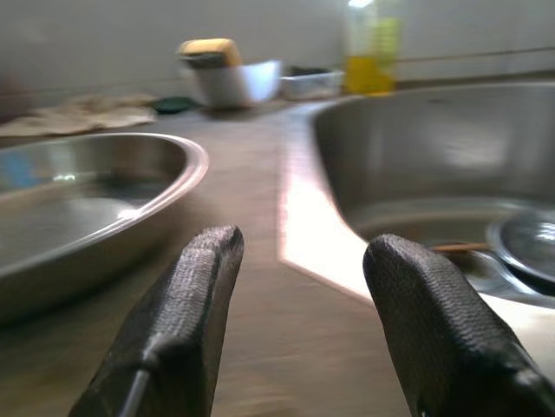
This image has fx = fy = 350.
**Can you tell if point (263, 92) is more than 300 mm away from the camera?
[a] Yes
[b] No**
[a]

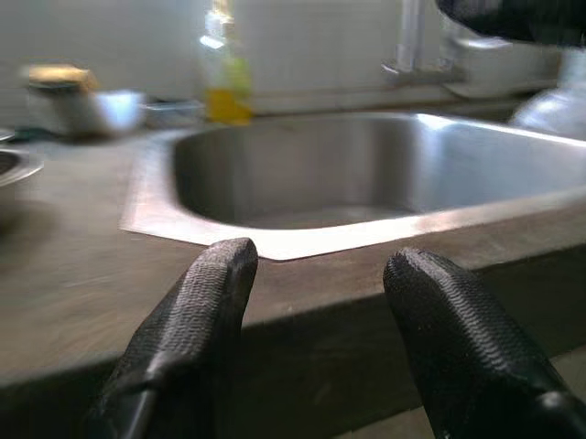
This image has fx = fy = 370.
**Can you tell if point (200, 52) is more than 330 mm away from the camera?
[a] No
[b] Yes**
[b]

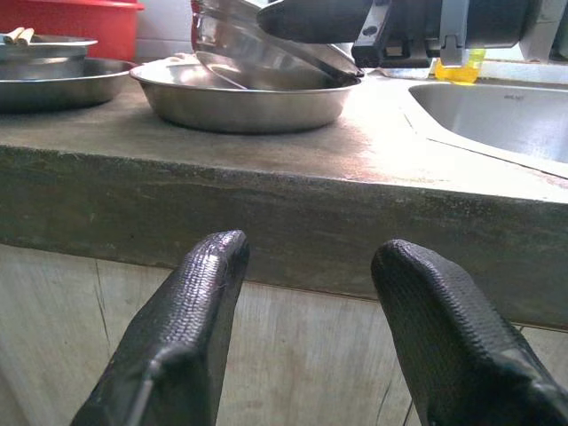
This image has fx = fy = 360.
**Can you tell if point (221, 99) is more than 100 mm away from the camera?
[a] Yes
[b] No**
[a]

